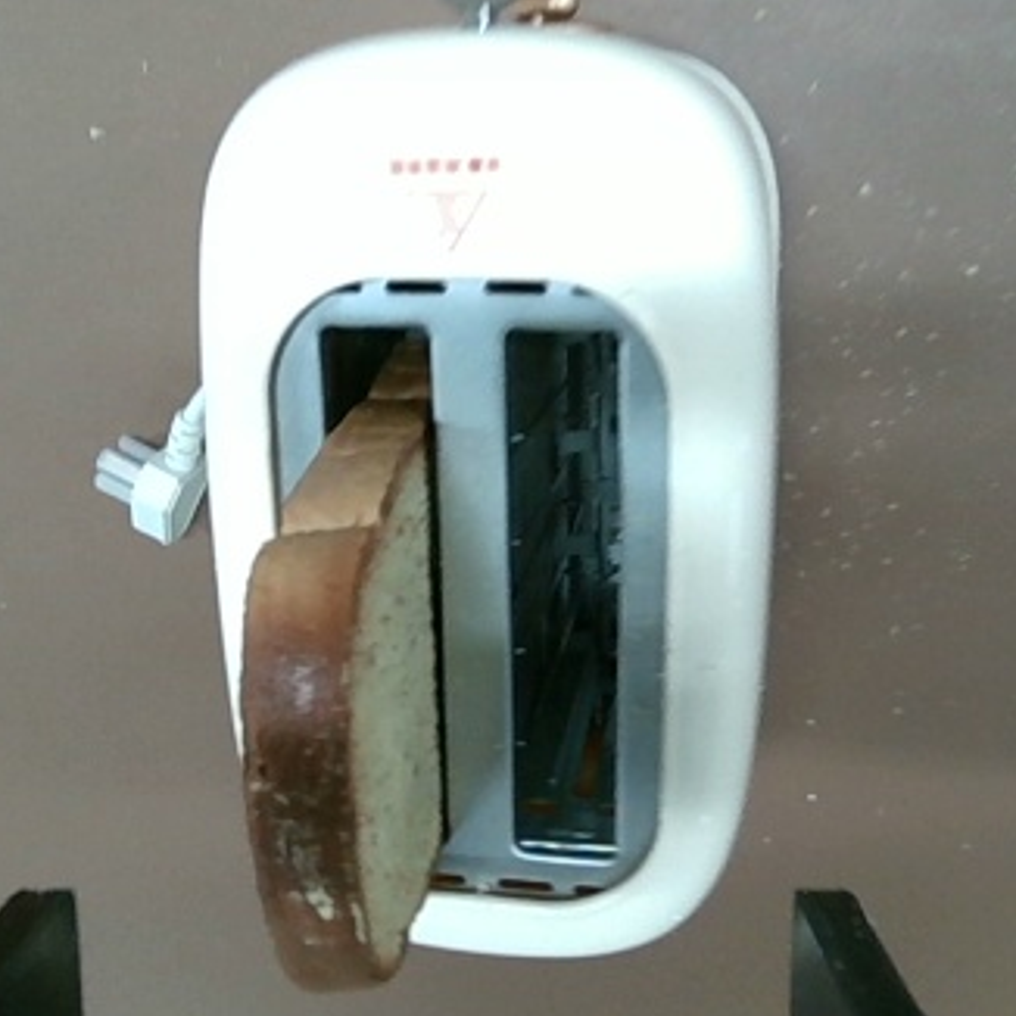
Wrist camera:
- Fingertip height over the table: 27.2 cm.
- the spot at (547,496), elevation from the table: 13.6 cm.
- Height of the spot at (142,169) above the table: 0.0 cm.
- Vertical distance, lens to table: 40.9 cm.
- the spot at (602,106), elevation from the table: 15.7 cm.
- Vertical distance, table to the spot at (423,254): 16.1 cm.
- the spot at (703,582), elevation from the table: 16.0 cm.
